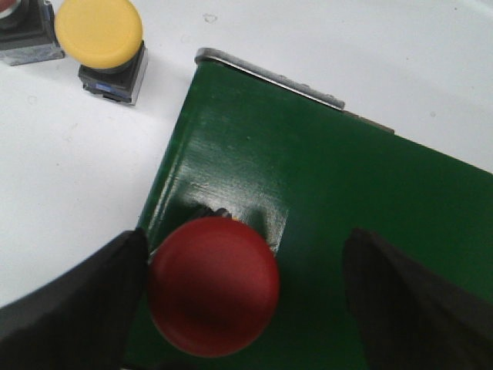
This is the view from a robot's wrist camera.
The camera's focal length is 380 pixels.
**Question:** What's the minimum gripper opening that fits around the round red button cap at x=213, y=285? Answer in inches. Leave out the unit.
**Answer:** 1.6

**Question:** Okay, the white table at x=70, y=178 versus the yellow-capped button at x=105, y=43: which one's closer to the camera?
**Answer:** yellow-capped button

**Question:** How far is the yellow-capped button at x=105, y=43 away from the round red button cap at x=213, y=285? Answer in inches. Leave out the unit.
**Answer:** 4.9

